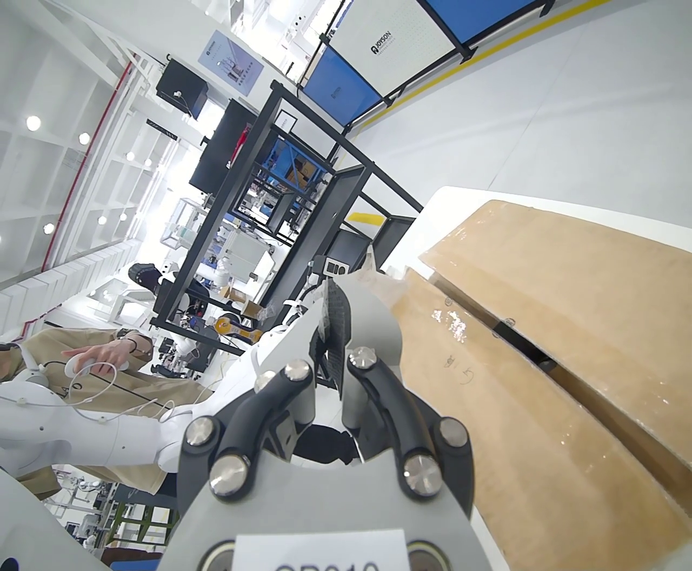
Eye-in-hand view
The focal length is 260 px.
Depth check: is the spot at (x=458, y=347) in front of the spot at (x=333, y=211) from the camera's point of view?
Answer:
yes
In this image, is the spot at (x=229, y=427) over 12 centimetres away from the camera?
Answer:
no
How far back from the lens is the spot at (x=180, y=100)? Give it in cm.
Answer:
276.5 centimetres
Tell me how far into the scene the spot at (x=465, y=396) sits, measured from the camera. Give it in cm.
Answer:
24.6 centimetres
Estimate, in the real 3D scene, the distance from the spot at (x=458, y=347) to the spot at (x=229, y=427). Give it in cm.
Answer:
26.3 centimetres
